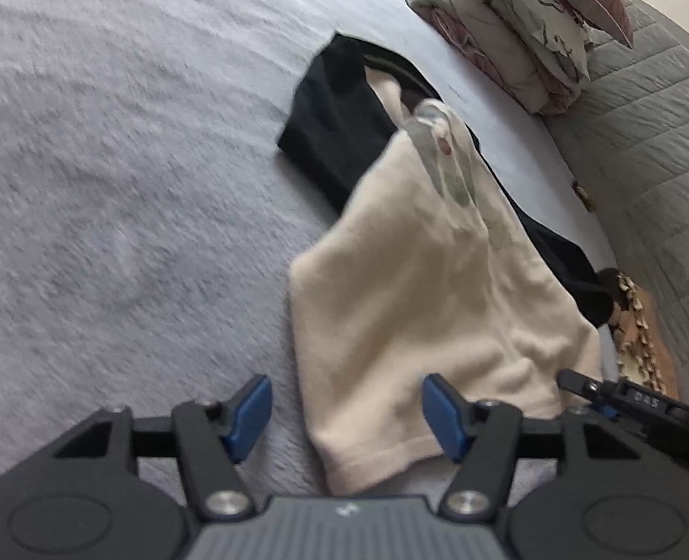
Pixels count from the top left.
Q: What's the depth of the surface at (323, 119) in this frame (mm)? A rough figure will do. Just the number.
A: 283
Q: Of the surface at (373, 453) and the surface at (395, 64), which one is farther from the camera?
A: surface at (395, 64)
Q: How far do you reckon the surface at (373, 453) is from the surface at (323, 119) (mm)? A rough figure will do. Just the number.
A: 225
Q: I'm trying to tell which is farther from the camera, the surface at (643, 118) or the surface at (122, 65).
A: surface at (643, 118)
